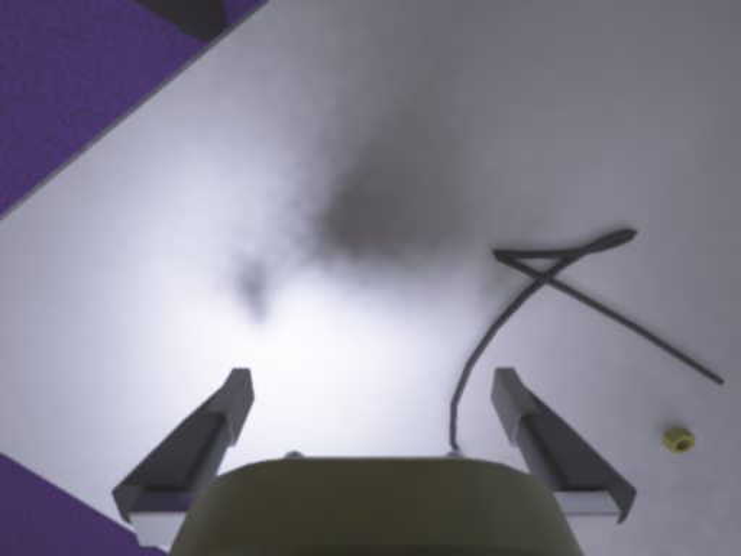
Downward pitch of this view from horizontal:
66 deg
